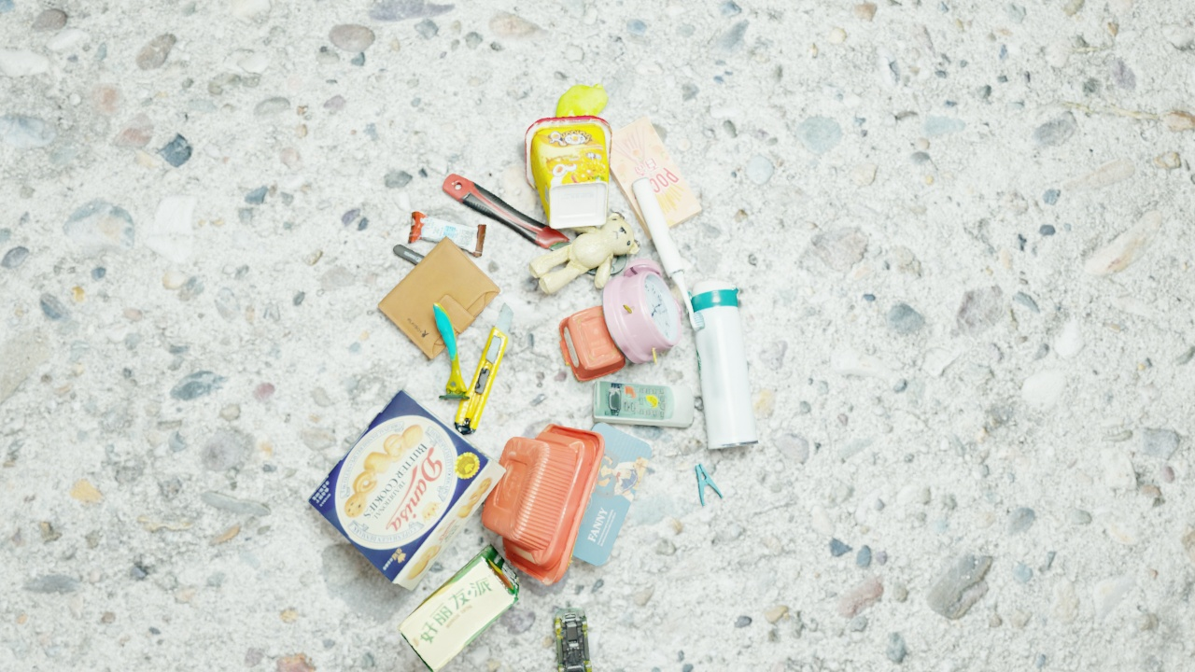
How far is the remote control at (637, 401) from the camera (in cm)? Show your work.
Edge pixels: (593, 400), (694, 408)
Real span across the view ~ 13.6 cm
Apparent span = sqrt((694 - 593)**2 + (408 - 400)**2) = 101 px
Focal length ~ 860 px
Distance from the camera = focal length * real span / apparent span = 860 * 13.6 / 101 = 115.8 cm
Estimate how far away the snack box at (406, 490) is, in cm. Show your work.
Edge pixels: (455, 430), (358, 550)
Real span across the view ~ 18.9 cm
Apparent span = sqrt((455 - 358)**2 + (550 - 430)**2) = 154 px
Distance from the camera = focal length * real span / apparent span = 860 * 18.9 / 154 = 105.5 cm
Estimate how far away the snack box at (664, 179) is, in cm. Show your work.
Edge pixels: (622, 127), (677, 224)
Real span across the view ~ 15.6 cm
Apparent span = sqrt((677 - 622)**2 + (224 - 127)**2) = 112 px
Distance from the camera = focal length * real span / apparent span = 860 * 15.6 / 112 = 119.8 cm
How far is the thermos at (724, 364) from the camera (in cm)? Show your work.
Edge pixels: (710, 280), (733, 446)
Real span across the view ~ 22.4 cm
Apparent span = sqrt((733 - 710)**2 + (446 - 280)**2) = 168 px
Distance from the camera = focal length * real span / apparent span = 860 * 22.4 / 168 = 114.7 cm
